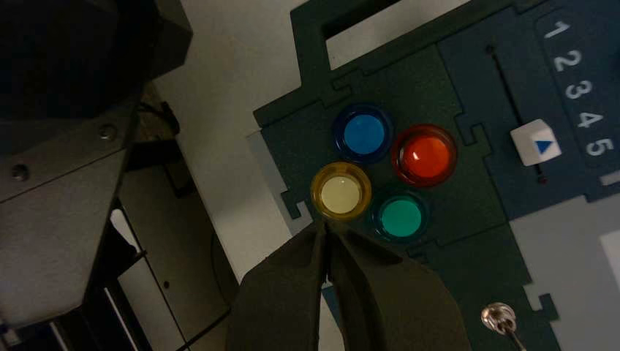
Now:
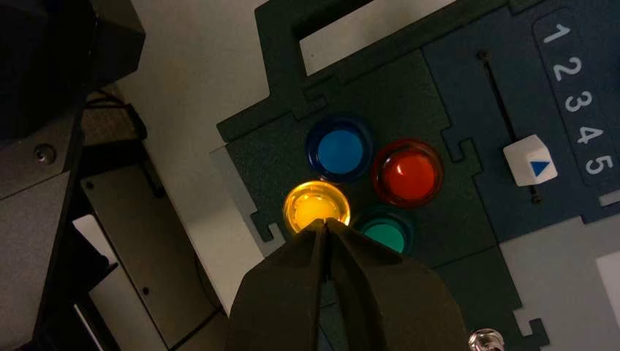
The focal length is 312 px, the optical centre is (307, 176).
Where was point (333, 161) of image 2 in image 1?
[357, 143]
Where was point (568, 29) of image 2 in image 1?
[567, 26]
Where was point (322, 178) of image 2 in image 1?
[346, 159]
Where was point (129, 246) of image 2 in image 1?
[152, 241]
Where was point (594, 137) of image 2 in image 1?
[594, 122]
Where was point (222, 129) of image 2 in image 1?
[258, 115]
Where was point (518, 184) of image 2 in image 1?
[525, 163]
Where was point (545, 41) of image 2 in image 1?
[546, 36]
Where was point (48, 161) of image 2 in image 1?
[110, 139]
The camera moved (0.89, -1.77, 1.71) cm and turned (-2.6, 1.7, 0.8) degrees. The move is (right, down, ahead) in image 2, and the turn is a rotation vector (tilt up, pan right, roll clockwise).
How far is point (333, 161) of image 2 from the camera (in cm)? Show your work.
Match in image 1: (357, 143)
Lens distortion: small
Corrected for the turn = (357, 143) rotated by (2.6, -1.7, -0.8) degrees = (347, 128)
Disparity in y = 128 - 161 = -33 px
Pixels from centre = 128 - 176 = -48 px
Depth = (focal length * move down - pixels from centre * move ahead) / disparity = (312 * (-1.77) - (-48) * 1.71) / (-33) = (-552.24 - (-82.08)) / (-33) = -470.16 / (-33) = 14.2 cm
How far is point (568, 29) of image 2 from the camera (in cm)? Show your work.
Match in image 1: (567, 26)
Lens distortion: small
Corrected for the turn = (567, 26) rotated by (2.6, -1.7, -0.8) degrees = (555, 8)
Disparity in y = 8 - 29 = -21 px
Pixels from centre = 8 - 176 = -168 px
Depth = (focal length * move down - pixels from centre * move ahead) / disparity = (312 * (-1.77) - (-168) * 1.71) / (-21) = (-552.24 - (-287.28)) / (-21) = -264.96 / (-21) = 12.6 cm
